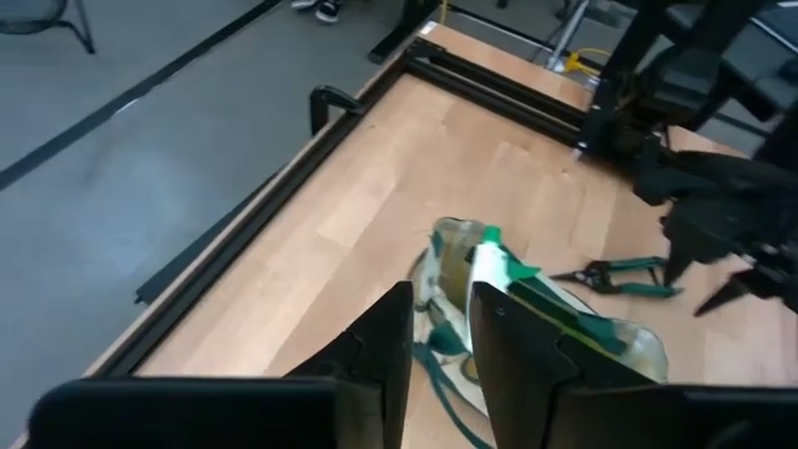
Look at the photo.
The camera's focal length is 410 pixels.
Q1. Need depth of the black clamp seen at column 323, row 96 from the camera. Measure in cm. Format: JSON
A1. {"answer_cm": 57.5}

